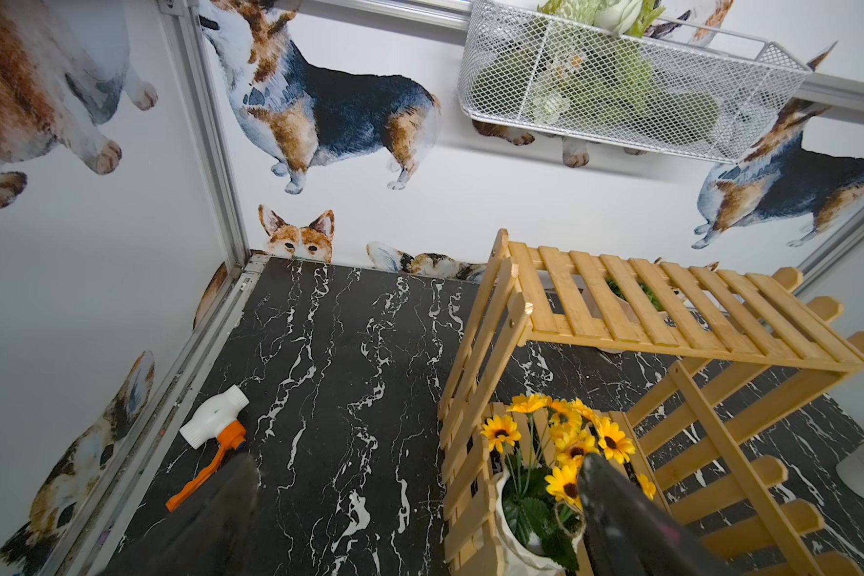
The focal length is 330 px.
Question: I need to know whether the white ribbed sunflower pot at 538,564 is less than 200 millimetres from the hand's fingertips. Reply YES or NO.
Answer: NO

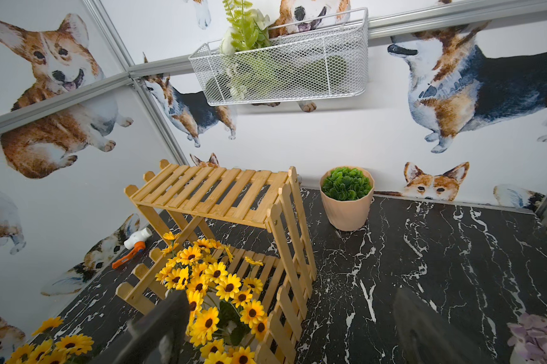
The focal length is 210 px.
Question: I need to know whether the beige succulent pot at 346,213 is less than 200 millimetres from the hand's fingertips. Reply YES or NO.
Answer: NO

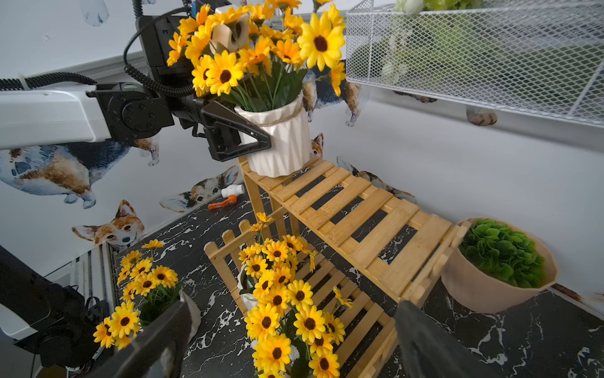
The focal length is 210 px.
Question: I need to know whether the white ribbed sunflower pot at 284,122 is less than 300 millimetres from the hand's fingertips. Reply YES or NO.
Answer: YES

